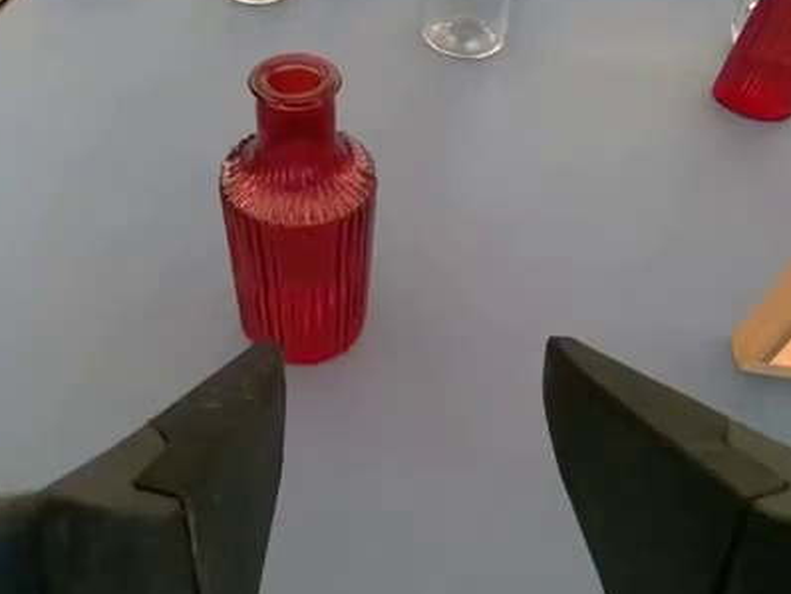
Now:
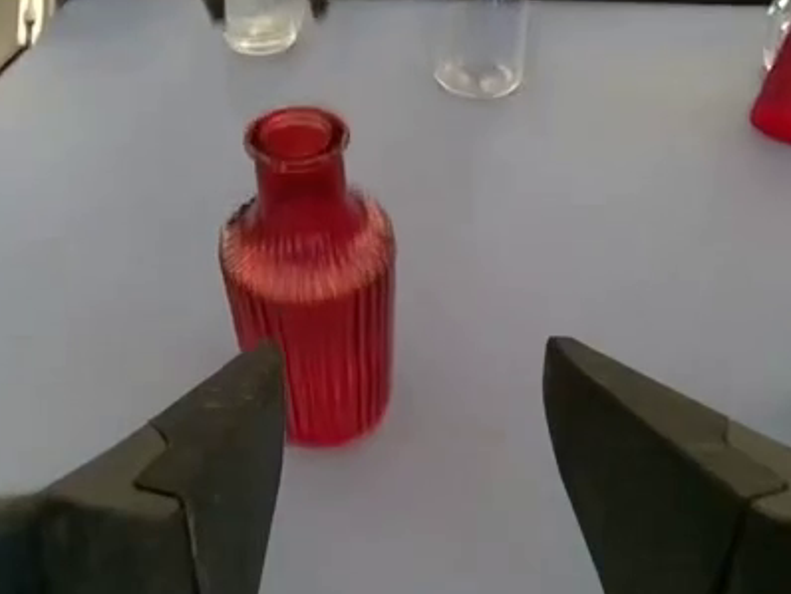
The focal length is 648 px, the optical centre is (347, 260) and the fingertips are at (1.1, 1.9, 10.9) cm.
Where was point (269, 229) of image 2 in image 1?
[265, 162]
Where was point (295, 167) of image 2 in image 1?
[293, 106]
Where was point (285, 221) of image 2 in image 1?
[280, 155]
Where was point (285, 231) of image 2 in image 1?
[280, 164]
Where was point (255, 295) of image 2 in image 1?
[250, 218]
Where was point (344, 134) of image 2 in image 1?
[337, 79]
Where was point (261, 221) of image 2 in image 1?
[259, 154]
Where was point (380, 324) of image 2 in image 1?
[359, 249]
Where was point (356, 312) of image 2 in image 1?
[339, 237]
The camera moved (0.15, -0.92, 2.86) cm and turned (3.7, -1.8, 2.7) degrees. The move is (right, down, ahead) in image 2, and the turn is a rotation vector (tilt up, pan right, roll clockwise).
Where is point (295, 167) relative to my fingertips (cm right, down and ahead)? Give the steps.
Same point in image 1: (293, 106)
Lens distortion: small
Without the rotation = (293, 106) rotated by (-3.7, 1.8, -2.7) degrees = (308, 152)
Shift in y = 152 - 167 = -15 px
Pixels from centre = 152 - 260 = -108 px
Depth = (focal length * move down - pixels from centre * move ahead) / shift = (648 * (-0.92) - (-108) * 2.86) / (-15) = (-596.16 - (-308.88)) / (-15) = -287.28 / (-15) = 19.2 cm
Right of the camera = (x - centre x) * depth / focal length = (295 - 347) * 19.2 / 648 = -1.5 cm
Down from the camera = (y - centre y) * depth / focal length = (167 - 260) * 19.2 / 648 = -2.8 cm
Offset = (right, down, depth) - fingertips = (-1.5, -2.8, 19.2) - (1.1, 1.9, 10.9) = (-2.6, -4.7, 8.3) cm
Between the fingers? no
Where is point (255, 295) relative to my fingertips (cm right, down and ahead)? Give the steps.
Same point in image 1: (250, 218)
Lens distortion: small
Without the rotation = (250, 218) rotated by (-3.7, 1.8, -2.7) degrees = (270, 264)
Shift in y = 264 - 295 = -31 px
Pixels from centre = 264 - 260 = 4 px
Depth = (focal length * move down - pixels from centre * move ahead) / shift = (648 * (-0.92) - 4 * 2.86) / (-31) = (-596.16 - 11.44) / (-31) = -607.6 / (-31) = 19.6 cm
Right of the camera = (x - centre x) * depth / focal length = (255 - 347) * 19.6 / 648 = -2.8 cm
Down from the camera = (y - centre y) * depth / focal length = (295 - 260) * 19.6 / 648 = 1.1 cm
Offset = (right, down, depth) - fingertips = (-2.8, 1.1, 19.6) - (1.1, 1.9, 10.9) = (-3.9, -0.8, 8.7) cm
Between the fingers? no
